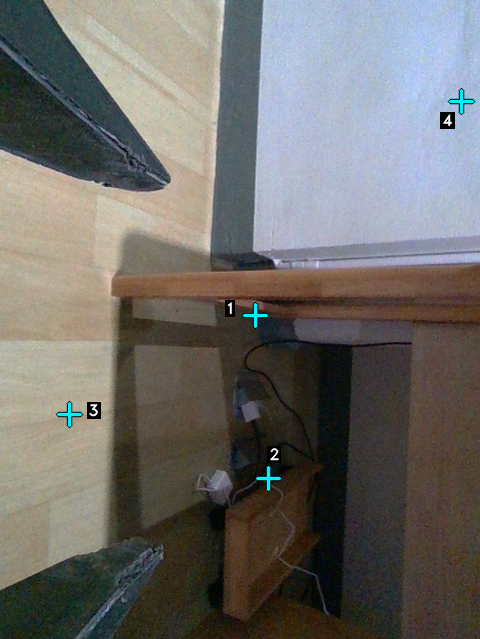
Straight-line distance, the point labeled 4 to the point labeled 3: 824 millimetres.
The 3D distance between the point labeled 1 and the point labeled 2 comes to 467 millimetres.
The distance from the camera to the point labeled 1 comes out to 1116 millimetres.
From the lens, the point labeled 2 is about 1215 millimetres away.
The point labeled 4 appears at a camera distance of 741 millimetres.
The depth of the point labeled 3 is 676 millimetres.
